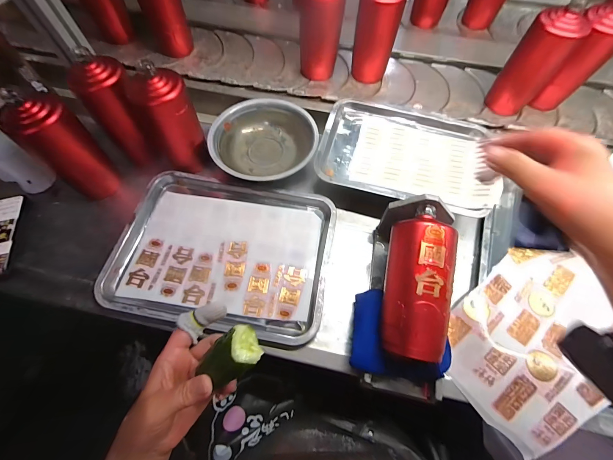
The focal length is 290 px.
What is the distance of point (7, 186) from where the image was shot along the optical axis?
52.5 centimetres

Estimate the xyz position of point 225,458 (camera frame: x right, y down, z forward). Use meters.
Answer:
(-0.126, 0.355, 0.446)

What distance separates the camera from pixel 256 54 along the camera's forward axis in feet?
2.298

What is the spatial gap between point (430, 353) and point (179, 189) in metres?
0.499

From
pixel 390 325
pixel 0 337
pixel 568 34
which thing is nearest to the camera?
pixel 390 325

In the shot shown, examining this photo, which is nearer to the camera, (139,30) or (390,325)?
(390,325)

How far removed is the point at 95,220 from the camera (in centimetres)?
55.9

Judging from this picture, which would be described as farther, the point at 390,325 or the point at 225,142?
the point at 225,142

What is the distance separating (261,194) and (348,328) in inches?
11.05

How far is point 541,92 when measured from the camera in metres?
0.587

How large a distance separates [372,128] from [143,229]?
45.6 cm

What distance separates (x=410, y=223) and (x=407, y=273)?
70 mm

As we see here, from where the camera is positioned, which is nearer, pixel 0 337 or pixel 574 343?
pixel 574 343

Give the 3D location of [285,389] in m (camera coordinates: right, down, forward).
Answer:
(-0.039, 0.292, 0.525)

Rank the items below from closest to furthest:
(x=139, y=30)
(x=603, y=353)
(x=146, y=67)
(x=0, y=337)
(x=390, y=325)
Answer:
1. (x=603, y=353)
2. (x=390, y=325)
3. (x=146, y=67)
4. (x=0, y=337)
5. (x=139, y=30)

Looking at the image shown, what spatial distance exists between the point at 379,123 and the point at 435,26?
414 millimetres

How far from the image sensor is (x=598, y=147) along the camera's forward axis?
0.222 m

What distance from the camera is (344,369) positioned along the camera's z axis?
41.7 cm

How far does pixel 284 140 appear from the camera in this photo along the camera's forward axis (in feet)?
1.964

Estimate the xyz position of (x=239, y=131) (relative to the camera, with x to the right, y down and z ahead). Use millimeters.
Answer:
(-136, -202, 586)

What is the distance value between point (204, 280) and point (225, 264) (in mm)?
42

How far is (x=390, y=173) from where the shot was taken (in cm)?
47.9

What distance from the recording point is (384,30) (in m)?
0.562
